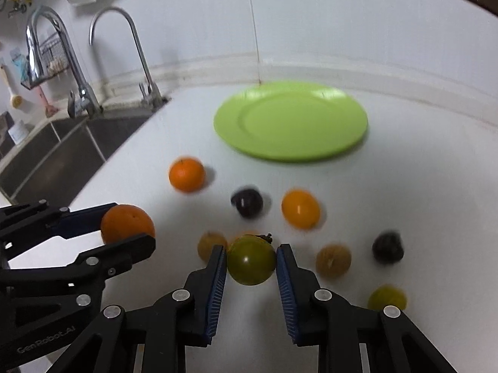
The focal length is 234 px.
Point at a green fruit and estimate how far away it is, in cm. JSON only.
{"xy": [251, 259], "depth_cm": 11.0}
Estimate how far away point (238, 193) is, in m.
0.21
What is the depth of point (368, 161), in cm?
25.3
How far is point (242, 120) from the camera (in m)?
0.33
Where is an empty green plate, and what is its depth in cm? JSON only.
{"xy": [289, 121], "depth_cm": 32.3}
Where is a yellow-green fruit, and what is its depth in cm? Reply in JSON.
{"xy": [387, 297], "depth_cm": 12.5}
